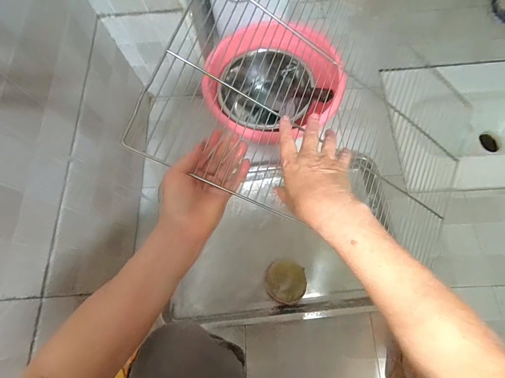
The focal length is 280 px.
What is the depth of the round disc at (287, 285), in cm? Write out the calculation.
Edges: (285, 259), (285, 305)
Real size ≈ 11.4 cm
Size in the image = 305 - 259 = 46 px
Distance = focal length * real size / size in the image = 280 * 11.4 / 46 = 69.4 cm
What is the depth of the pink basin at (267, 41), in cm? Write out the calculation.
Edges: (200, 83), (346, 83)
Real size ≈ 40.9 cm
Size in the image = 346 - 200 = 146 px
Distance = focal length * real size / size in the image = 280 * 40.9 / 146 = 78.4 cm
